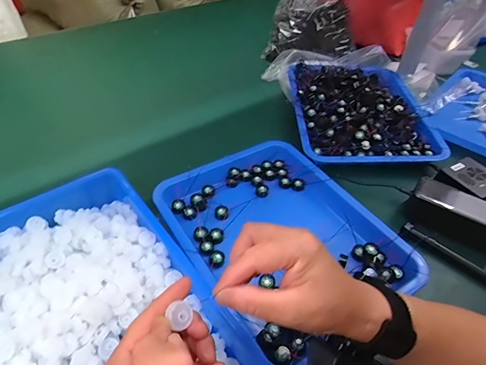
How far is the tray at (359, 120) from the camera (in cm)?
69.2
